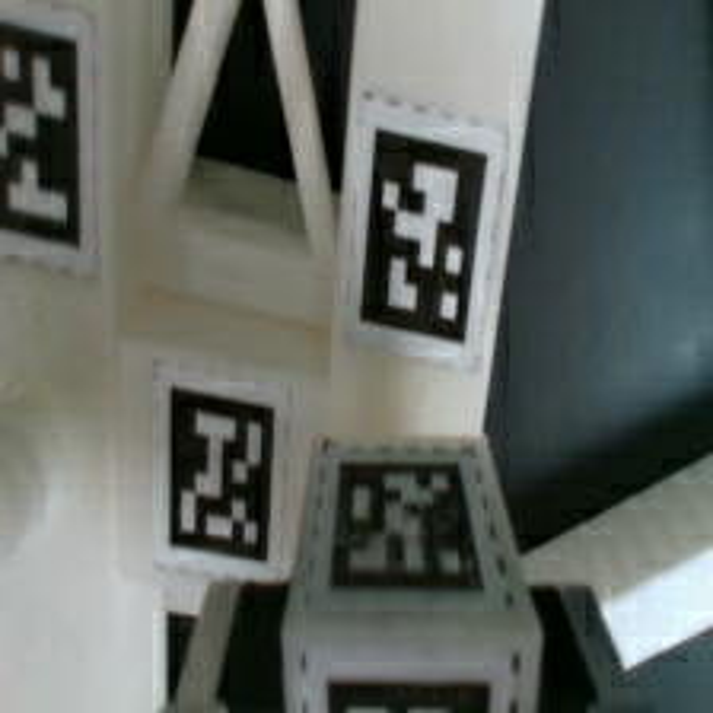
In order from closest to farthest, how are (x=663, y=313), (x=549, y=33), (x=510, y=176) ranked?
(x=510, y=176) → (x=549, y=33) → (x=663, y=313)

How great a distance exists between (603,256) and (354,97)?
0.468 feet

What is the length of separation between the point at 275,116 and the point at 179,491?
95mm

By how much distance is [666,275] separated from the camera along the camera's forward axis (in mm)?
195

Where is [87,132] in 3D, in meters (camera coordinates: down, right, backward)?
(-0.021, -0.047, -0.087)

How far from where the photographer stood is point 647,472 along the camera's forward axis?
0.213m

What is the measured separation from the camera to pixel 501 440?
0.688 feet

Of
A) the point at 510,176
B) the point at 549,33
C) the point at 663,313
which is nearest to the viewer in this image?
the point at 510,176

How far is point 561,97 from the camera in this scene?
0.181 metres

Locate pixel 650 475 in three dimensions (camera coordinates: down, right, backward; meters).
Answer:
(0.030, 0.122, -0.213)

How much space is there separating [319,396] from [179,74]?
42 millimetres

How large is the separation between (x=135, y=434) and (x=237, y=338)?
0.88 inches

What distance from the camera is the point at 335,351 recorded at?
0.095 m

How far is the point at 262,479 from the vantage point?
100 mm

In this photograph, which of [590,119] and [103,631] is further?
[590,119]

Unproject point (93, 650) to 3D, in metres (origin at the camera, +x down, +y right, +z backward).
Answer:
(0.036, -0.057, -0.107)

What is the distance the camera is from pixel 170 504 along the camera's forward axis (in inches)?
3.99

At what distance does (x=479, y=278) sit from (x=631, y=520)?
0.492 feet

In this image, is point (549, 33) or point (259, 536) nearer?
point (259, 536)

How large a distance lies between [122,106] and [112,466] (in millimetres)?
39

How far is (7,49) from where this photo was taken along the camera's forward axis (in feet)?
0.275

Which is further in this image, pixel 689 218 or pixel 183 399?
pixel 689 218

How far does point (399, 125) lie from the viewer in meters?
0.087
